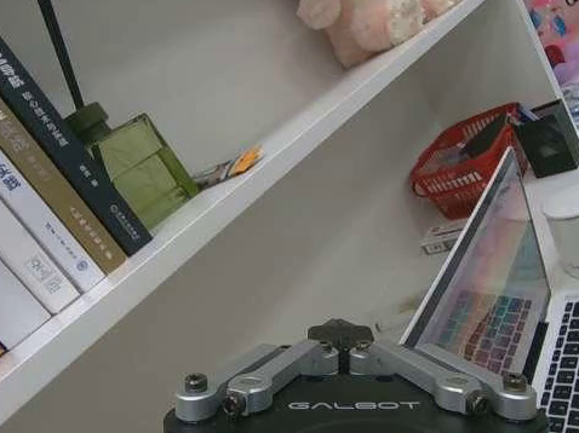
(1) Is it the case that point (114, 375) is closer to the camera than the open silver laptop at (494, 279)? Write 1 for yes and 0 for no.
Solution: 0
